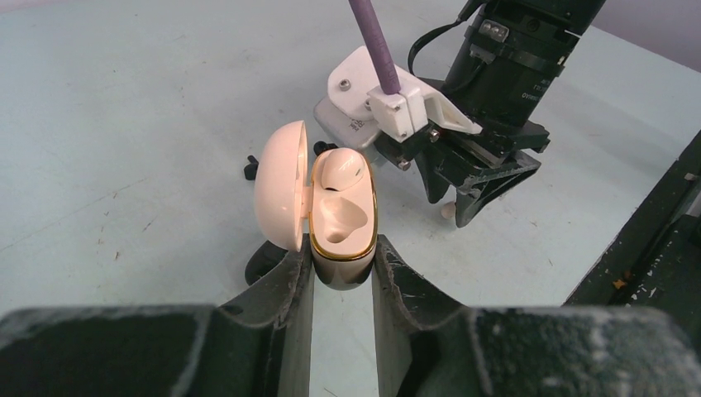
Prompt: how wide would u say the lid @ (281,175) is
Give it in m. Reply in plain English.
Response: My estimate is 0.015 meters.

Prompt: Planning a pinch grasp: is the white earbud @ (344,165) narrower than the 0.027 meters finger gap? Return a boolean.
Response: True

